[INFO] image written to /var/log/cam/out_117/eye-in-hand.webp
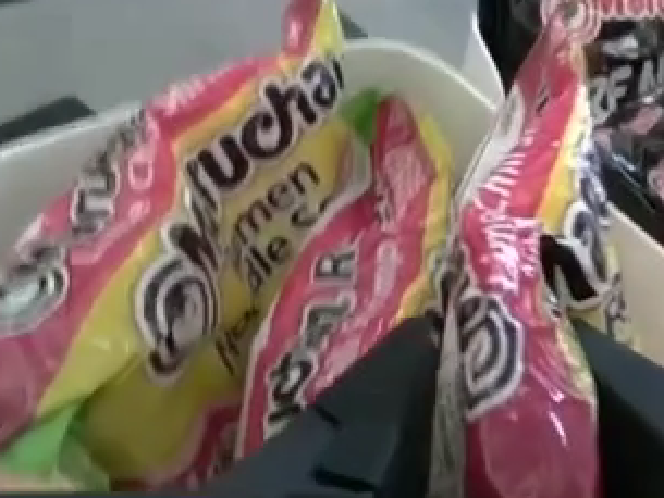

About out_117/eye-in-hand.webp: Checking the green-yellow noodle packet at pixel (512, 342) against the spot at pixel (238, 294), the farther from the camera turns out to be the spot at pixel (238, 294).
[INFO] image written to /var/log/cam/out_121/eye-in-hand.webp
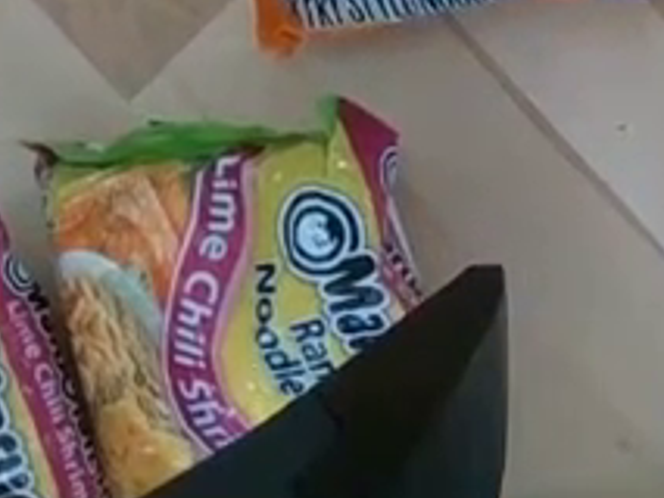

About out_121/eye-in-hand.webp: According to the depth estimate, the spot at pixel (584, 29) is 27.3 cm from the camera.
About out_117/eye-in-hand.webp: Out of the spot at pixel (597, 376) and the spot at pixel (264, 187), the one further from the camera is the spot at pixel (264, 187).
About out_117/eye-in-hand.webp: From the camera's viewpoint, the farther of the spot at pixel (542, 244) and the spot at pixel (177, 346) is the spot at pixel (177, 346).
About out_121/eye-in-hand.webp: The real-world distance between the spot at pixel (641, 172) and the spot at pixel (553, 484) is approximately 10.0 cm.
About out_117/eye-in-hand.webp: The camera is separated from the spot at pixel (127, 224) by 12.1 cm.
